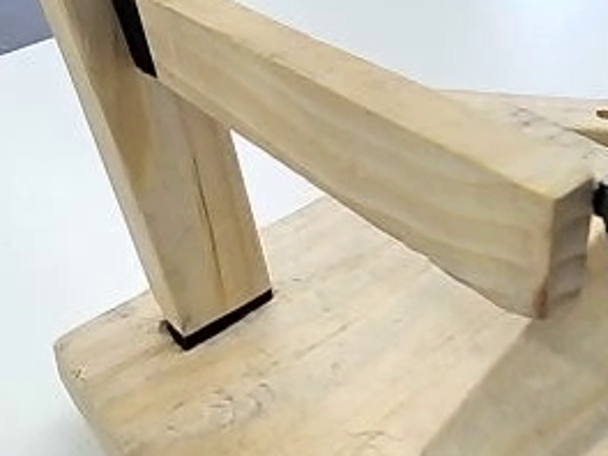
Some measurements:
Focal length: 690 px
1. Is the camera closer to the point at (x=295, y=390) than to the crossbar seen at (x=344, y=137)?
No
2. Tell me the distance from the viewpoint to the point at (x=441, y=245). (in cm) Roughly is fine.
About 12 centimetres
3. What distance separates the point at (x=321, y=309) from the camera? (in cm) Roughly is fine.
About 25 centimetres
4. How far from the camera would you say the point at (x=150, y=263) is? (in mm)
About 223 millimetres
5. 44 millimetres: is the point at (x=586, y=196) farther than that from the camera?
Yes
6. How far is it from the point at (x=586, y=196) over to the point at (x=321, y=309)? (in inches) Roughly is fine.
About 6 inches
